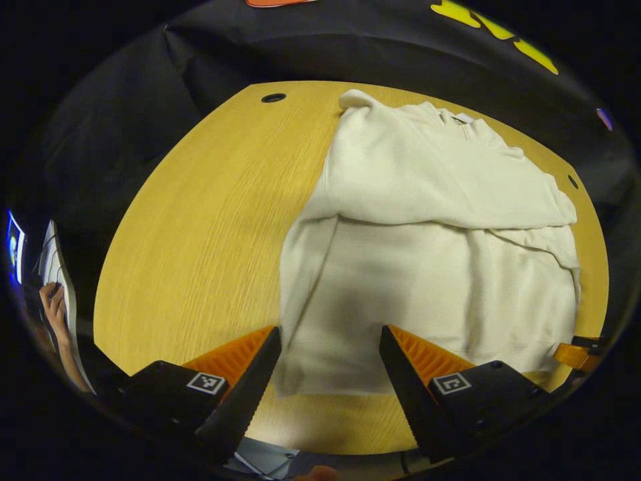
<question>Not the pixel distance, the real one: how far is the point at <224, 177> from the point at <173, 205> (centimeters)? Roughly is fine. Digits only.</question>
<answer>9</answer>
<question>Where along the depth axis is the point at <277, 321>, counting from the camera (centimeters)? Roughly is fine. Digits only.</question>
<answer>17</answer>
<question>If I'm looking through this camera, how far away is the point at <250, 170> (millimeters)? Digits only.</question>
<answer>258</answer>
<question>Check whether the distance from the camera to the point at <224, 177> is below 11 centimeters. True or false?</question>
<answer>False</answer>
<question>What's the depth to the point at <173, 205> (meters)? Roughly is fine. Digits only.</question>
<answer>0.25</answer>
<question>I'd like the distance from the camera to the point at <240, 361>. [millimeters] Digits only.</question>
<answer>89</answer>
